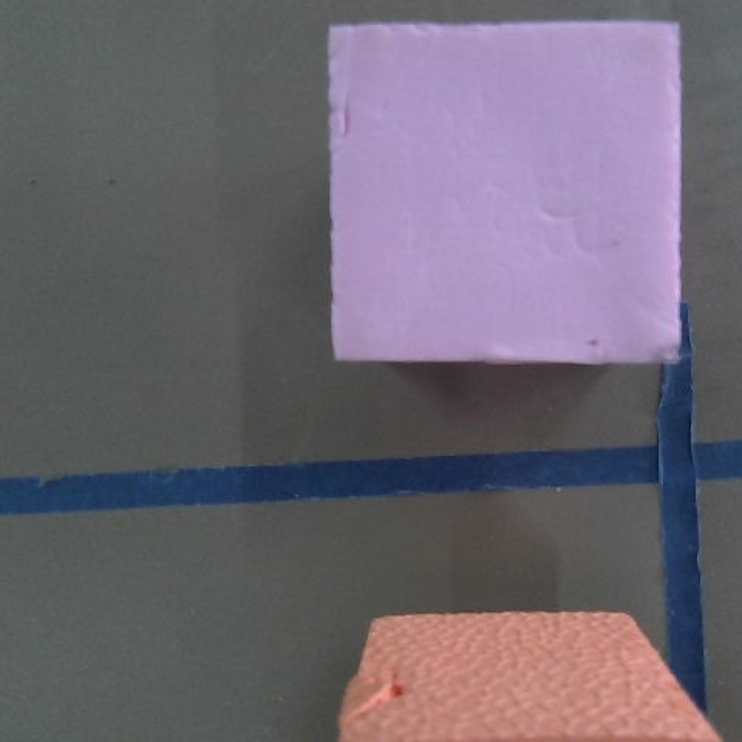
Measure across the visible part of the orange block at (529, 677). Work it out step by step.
Real size ≈ 5.7 cm
Opposite edges: (353, 677), (676, 677)
Size in pixels = 676 − 353 = 323 px
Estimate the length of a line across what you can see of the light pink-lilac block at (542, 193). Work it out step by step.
Real size ≈ 6.2 cm
Opposite edges: (330, 193), (680, 193)
Size in pixels = 680 − 330 = 350 px
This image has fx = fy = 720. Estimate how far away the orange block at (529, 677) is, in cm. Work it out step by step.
Distance = focal length × real size ÷ size in pixels = 720 × 5.7 ÷ 323 = 12.7 cm
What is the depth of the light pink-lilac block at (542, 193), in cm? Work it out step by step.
Distance = focal length × real size ÷ size in pixels = 720 × 6.2 ÷ 350 = 12.8 cm
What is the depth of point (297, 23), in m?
0.185
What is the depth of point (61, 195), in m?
0.188
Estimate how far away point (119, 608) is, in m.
0.190
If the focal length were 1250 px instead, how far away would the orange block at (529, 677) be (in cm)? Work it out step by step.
Distance = focal length × real size ÷ size in pixels = 1250 × 5.7 ÷ 323 = 22.1 cm
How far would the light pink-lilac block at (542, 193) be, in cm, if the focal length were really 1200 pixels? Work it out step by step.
Distance = focal length × real size ÷ size in pixels = 1200 × 6.2 ÷ 350 = 21.3 cm
